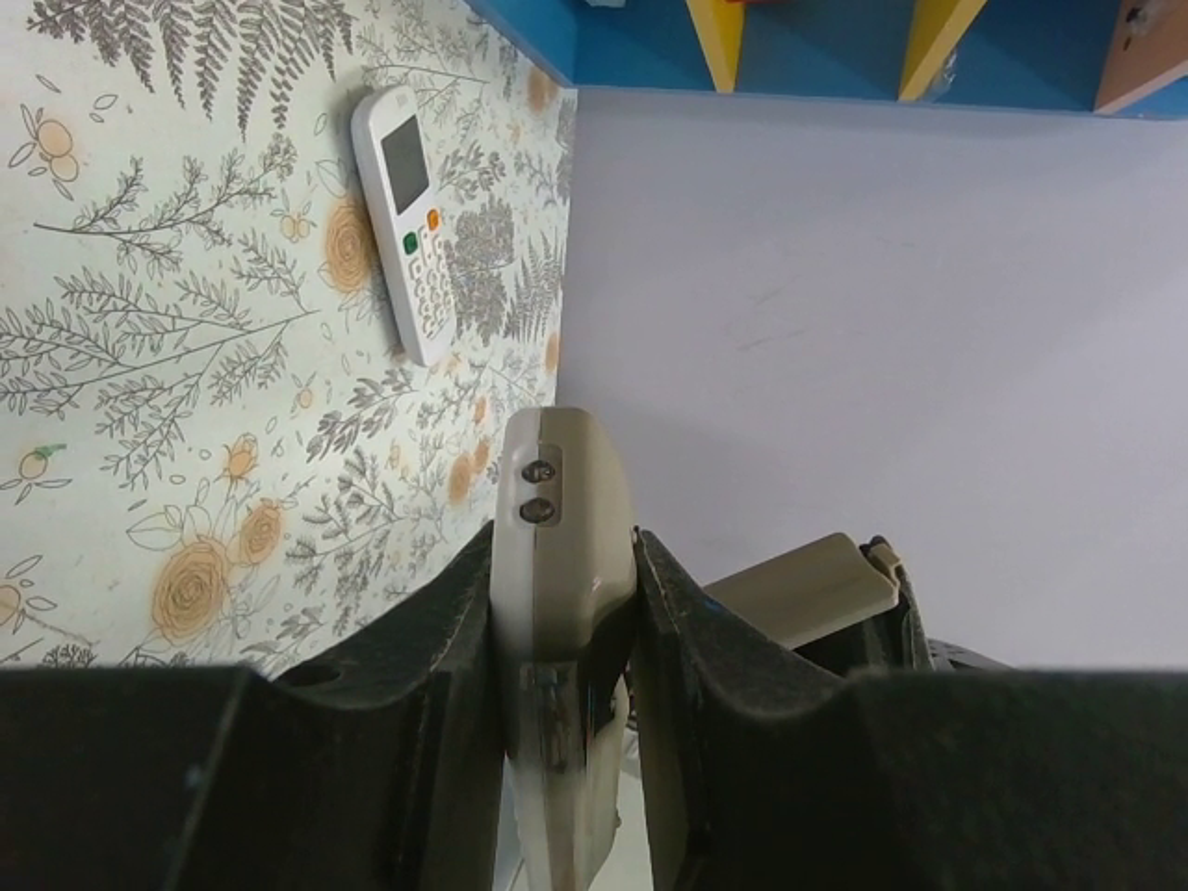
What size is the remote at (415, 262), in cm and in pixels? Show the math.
Real size ≈ 14.1 cm
Edges: (377, 93), (438, 359)
Size in pixels = √((438 - 377)² + (359 - 93)²) = 273 px
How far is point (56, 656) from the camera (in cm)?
23.0
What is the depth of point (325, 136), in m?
0.318
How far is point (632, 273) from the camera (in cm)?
73.6
